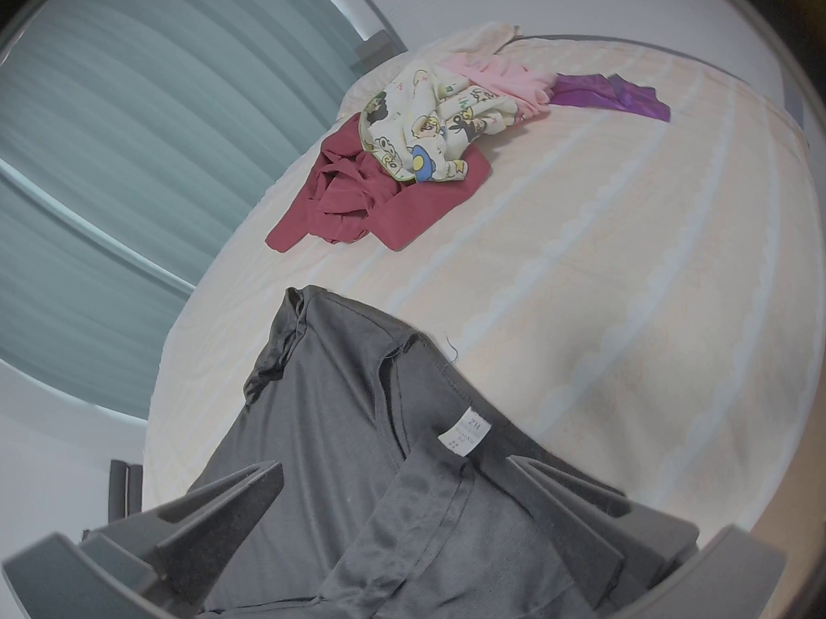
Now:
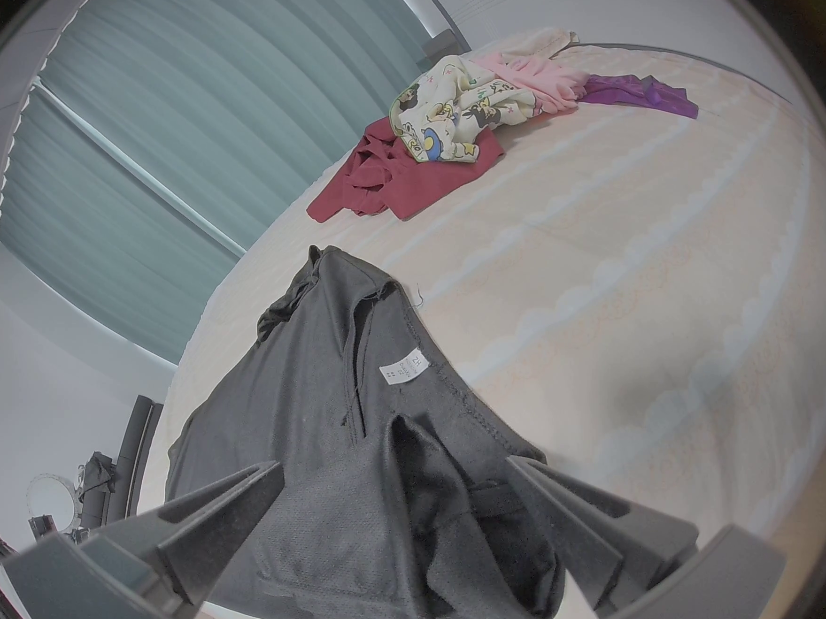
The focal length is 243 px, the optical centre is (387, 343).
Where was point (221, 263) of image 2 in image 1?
[171, 304]
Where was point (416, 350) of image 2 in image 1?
[469, 411]
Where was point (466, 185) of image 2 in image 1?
[459, 207]
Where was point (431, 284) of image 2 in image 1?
[460, 331]
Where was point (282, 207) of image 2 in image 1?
[227, 233]
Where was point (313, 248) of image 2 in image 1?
[291, 290]
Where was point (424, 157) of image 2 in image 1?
[406, 176]
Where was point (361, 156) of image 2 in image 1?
[326, 176]
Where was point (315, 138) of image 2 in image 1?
[252, 157]
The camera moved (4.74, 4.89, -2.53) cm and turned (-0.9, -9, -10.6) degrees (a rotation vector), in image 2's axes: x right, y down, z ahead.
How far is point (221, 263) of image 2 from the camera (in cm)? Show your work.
In image 1: (171, 304)
Lens distortion: too large to triangulate
Estimated depth ≈ 152.4 cm
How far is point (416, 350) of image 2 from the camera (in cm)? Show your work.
In image 1: (469, 411)
Lens distortion: small
With the camera's turn undone = (469, 411) rotated by (0.9, 9, 10.6) degrees = (499, 430)
Shift in x = 499 − 416 = 83 px
Pixels from centre = 499 − 387 = 112 px
Depth = (focal length × move right − pixels from centre × move ahead) / shift = (243 × 4.74 − 112 × (-2.53)) / 83 = (1151.82 − (-283.36)) / 83 = 1435.18 / 83 = 17.3 cm
